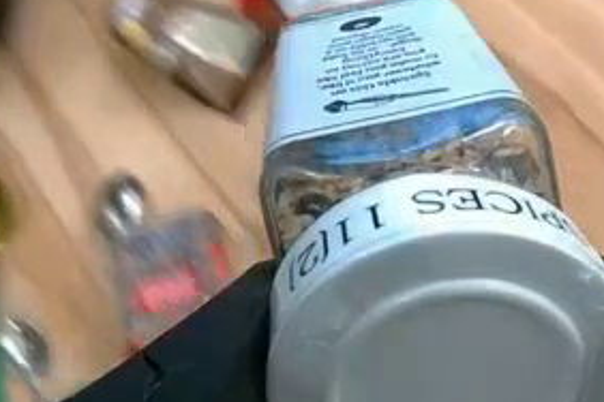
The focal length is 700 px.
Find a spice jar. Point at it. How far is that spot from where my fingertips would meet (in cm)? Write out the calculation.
Where the fingertips would meet: at (449, 300), depth ~ 10.9 cm
Spice jar: at (399, 101), depth ~ 10.5 cm
Forward = object depth - fingertip depth = 10.5 - 10.9 = -0.4 cm
Right of the fingertips ~ -0.8 cm
Down from the fingertips ~ -3.0 cm
Straight-line distance = sqrt(forward**2 + right**2 + down**2) = sqrt((-0.4)**2 + (-0.8)**2 + (-3.0)**2) = 3.1 cm
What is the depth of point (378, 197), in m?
0.09
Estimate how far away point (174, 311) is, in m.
0.41
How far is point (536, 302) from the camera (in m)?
0.08
